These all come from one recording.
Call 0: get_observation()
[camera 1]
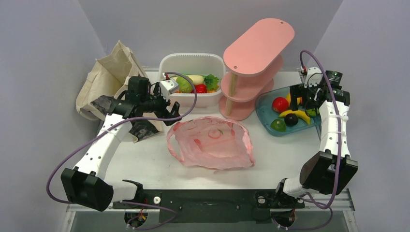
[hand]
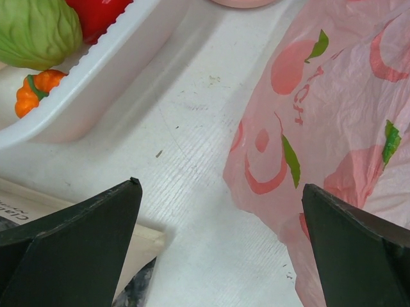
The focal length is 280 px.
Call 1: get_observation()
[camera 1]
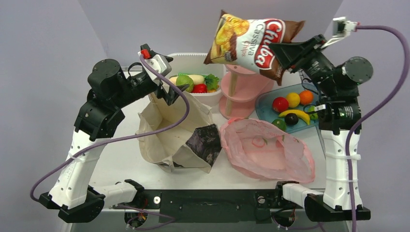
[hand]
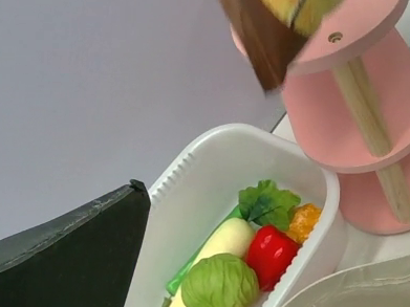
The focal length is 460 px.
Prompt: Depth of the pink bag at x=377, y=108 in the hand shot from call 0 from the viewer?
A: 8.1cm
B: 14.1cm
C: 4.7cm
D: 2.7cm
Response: B: 14.1cm

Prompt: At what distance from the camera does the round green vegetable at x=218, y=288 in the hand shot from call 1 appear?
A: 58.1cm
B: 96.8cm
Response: A: 58.1cm

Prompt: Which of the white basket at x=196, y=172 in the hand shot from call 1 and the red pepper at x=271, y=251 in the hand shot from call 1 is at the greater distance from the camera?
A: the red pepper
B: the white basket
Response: B: the white basket

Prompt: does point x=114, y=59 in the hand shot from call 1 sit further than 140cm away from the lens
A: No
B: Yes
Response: A: No

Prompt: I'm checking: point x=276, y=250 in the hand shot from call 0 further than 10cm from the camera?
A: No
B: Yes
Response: B: Yes

